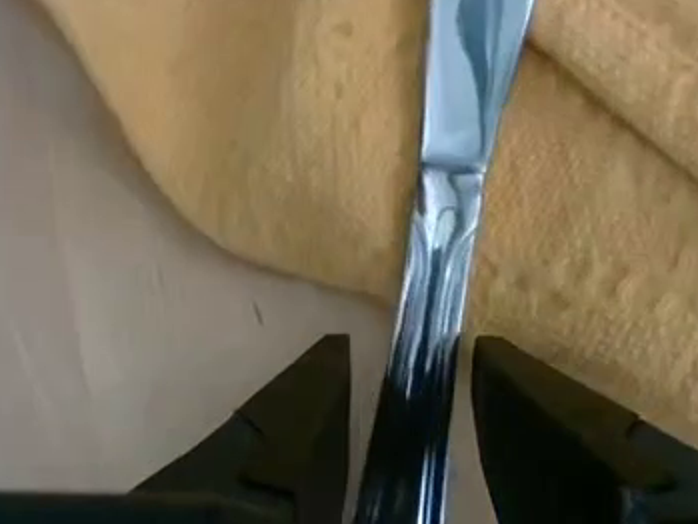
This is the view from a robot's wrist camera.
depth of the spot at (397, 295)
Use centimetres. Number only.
12

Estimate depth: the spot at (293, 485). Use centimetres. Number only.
6

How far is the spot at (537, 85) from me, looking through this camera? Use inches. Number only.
5

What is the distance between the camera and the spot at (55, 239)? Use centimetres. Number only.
13

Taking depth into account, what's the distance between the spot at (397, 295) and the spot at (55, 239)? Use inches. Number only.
3

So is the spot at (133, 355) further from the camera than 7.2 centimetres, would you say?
Yes.

